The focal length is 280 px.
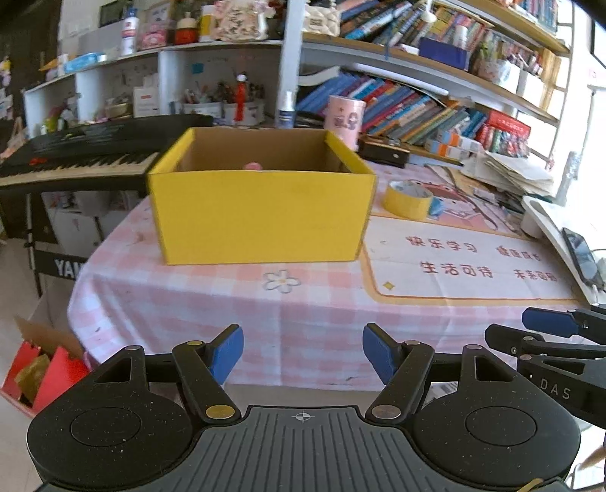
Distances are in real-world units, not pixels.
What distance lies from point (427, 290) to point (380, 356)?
24.6cm

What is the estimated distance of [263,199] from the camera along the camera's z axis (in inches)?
10.99

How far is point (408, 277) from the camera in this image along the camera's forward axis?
34.4 cm

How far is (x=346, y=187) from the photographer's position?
0.287 meters

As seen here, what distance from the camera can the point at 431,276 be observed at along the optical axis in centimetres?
35.2

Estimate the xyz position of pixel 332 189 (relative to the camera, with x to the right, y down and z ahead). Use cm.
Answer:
(2.9, -7.4, 28.5)

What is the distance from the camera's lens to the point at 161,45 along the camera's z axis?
601 mm

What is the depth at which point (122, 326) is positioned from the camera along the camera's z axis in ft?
1.143

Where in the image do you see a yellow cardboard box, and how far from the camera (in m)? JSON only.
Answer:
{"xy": [261, 216], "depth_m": 0.292}

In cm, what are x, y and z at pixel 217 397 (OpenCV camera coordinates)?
(-2.2, 3.5, 6.5)

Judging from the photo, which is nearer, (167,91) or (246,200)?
(246,200)

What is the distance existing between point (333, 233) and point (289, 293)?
8.6 centimetres

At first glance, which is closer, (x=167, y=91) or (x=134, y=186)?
(x=134, y=186)

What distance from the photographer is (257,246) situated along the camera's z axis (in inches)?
12.43

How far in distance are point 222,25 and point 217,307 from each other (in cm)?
72.2

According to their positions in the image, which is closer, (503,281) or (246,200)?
(246,200)

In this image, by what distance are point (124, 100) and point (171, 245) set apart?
3.115 ft

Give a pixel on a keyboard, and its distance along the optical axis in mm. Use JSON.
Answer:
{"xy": [76, 159], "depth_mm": 571}

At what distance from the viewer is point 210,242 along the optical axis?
302mm
